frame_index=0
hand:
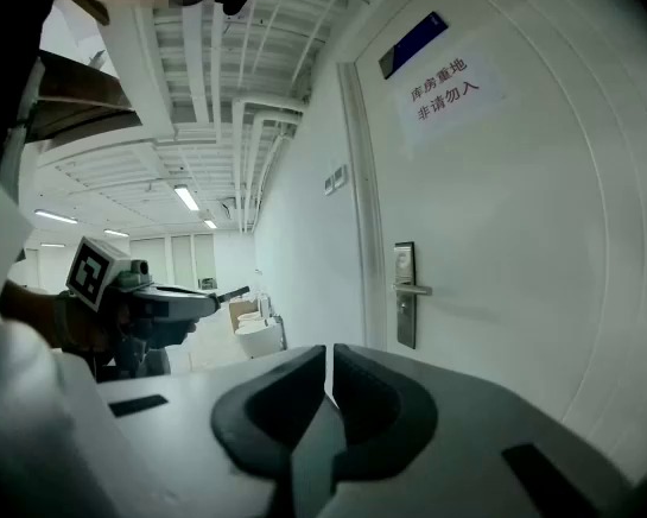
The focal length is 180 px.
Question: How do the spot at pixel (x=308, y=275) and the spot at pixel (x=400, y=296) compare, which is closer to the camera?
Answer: spot at pixel (x=400, y=296)

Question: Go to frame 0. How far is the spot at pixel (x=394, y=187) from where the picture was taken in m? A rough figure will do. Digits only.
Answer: 0.5

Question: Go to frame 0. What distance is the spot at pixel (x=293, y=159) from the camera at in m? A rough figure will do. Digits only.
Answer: 1.5

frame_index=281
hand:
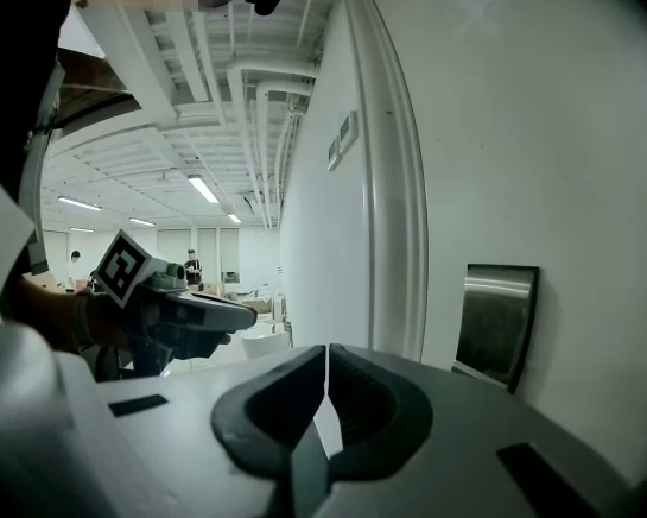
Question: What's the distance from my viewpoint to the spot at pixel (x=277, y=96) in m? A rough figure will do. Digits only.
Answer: 1.0

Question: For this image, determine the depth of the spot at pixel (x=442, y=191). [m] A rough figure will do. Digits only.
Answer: 0.2

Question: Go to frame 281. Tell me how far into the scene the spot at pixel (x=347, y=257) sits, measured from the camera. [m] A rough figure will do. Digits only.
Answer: 0.5

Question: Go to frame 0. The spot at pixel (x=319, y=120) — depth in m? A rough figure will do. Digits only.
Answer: 1.0

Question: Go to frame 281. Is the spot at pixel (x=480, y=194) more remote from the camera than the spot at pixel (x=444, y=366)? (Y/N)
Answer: N

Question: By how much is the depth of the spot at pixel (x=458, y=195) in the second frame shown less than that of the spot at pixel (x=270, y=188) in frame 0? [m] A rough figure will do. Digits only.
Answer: 2.4

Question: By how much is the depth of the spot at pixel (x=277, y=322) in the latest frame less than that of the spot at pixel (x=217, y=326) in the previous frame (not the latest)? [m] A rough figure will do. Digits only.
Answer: 1.0

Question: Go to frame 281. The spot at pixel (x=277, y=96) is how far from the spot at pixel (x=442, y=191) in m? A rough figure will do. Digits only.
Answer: 1.5

